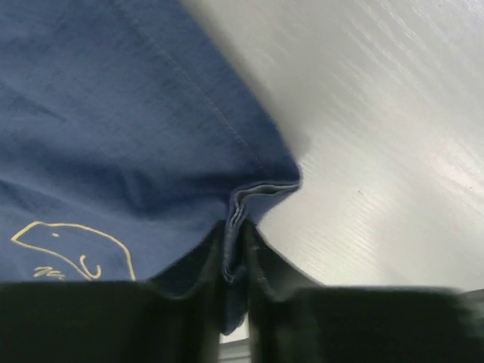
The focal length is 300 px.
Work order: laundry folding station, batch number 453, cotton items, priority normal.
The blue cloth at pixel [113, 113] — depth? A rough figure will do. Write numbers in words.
Fifteen centimetres
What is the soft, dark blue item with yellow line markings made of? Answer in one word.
Fabric
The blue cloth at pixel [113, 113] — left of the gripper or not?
Yes
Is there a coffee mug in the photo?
No, there isn't one.
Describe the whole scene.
A dark blue piece of fabric with a folded corner lies on a pale, smooth surface. Yellow lines are drawn or printed on it at the lower left. Blurry dark shapes, probably the gripper, cover the bottom edge of the view.
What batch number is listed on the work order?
The batch number listed is 453.
